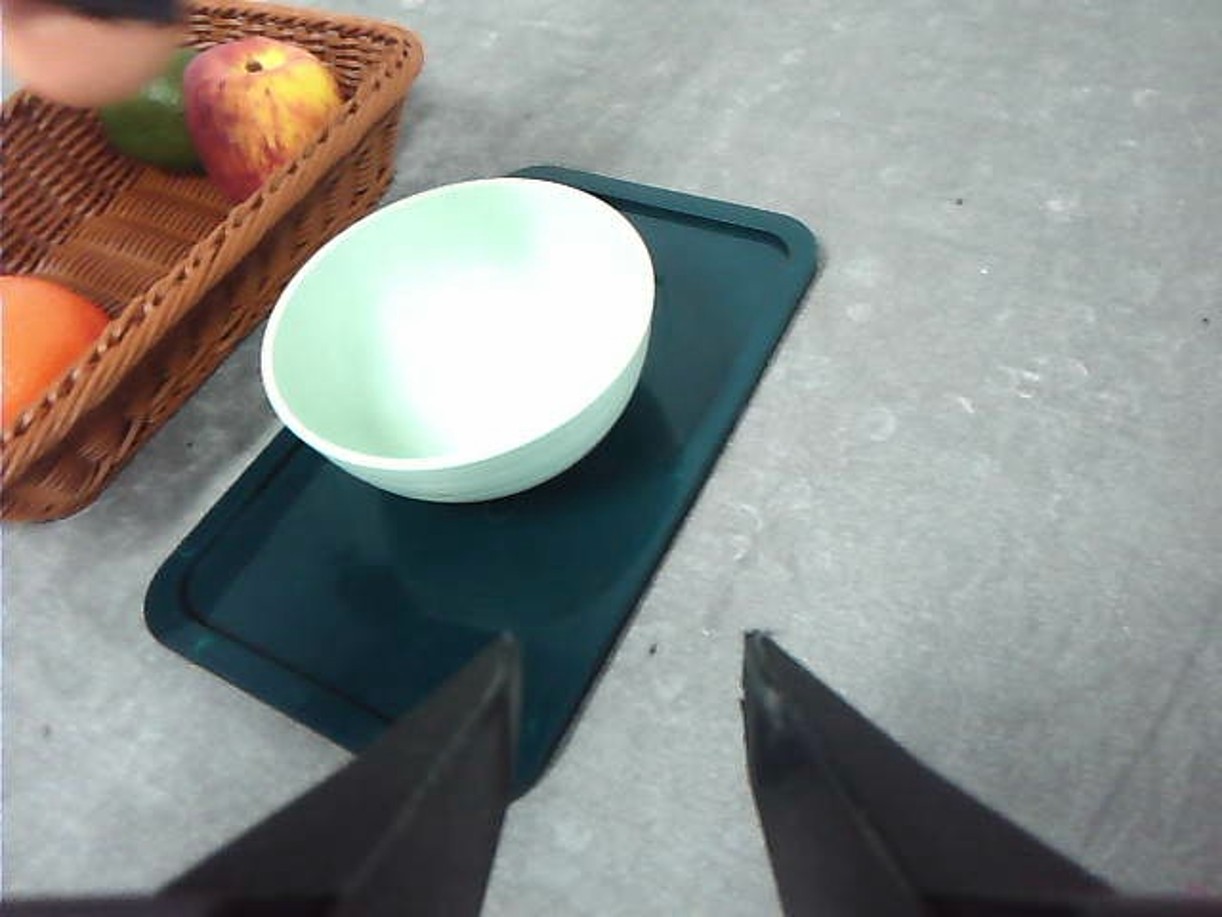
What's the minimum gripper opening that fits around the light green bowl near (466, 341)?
Roughly 13.0 cm.
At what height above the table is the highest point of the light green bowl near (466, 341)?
It reaches 6.2 cm.
